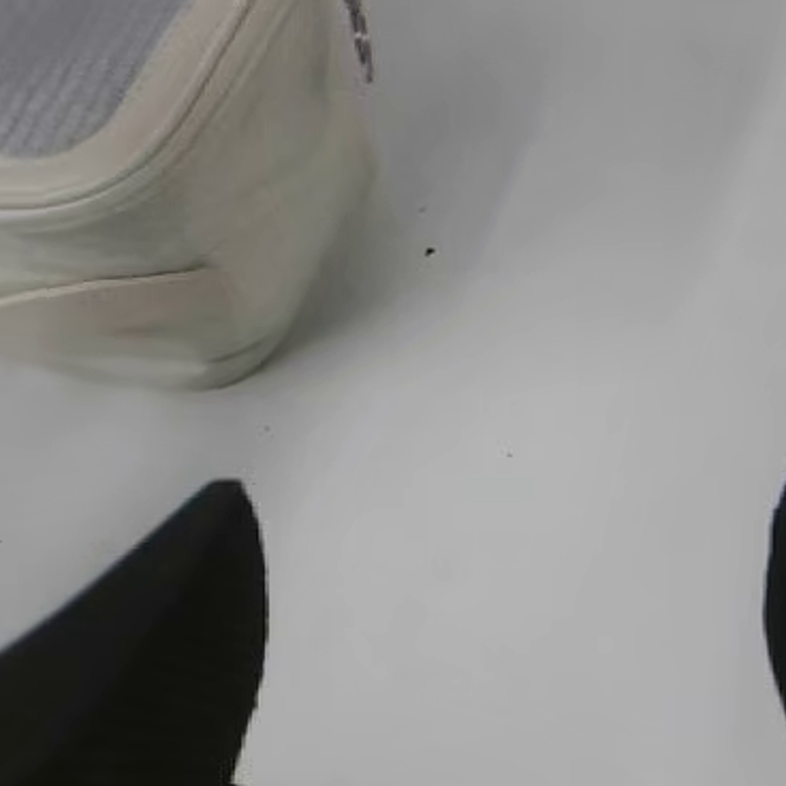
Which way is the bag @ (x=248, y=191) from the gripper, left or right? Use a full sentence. In the photo, the bag @ (x=248, y=191) is found to the left of the gripper.
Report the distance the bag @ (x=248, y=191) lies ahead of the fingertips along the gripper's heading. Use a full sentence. The axial distance from the jaws to the bag @ (x=248, y=191) is 7.4in.
